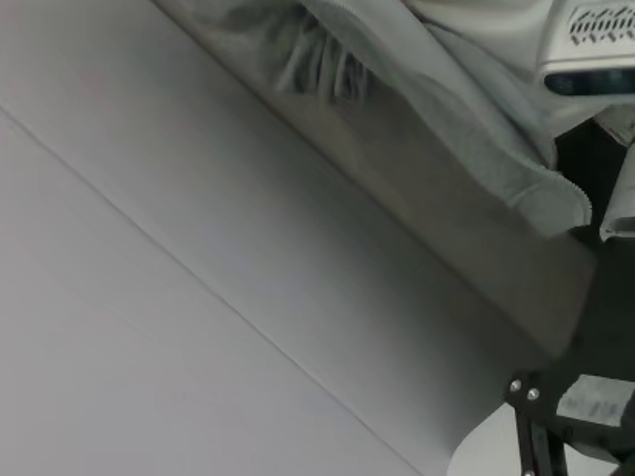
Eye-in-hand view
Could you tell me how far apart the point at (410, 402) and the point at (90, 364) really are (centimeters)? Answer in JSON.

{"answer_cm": 32.7}

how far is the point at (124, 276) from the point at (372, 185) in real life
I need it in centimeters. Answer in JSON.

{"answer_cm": 41.6}

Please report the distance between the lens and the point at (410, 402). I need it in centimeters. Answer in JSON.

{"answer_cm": 85.9}

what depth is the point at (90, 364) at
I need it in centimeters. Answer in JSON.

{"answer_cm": 64.9}

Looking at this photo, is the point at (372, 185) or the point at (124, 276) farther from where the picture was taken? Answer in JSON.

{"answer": "point at (372, 185)"}

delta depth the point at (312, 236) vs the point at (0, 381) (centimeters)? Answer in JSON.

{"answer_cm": 33.8}

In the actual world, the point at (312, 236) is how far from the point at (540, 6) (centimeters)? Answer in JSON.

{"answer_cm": 31.1}

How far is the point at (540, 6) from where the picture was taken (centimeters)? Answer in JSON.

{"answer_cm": 76.4}

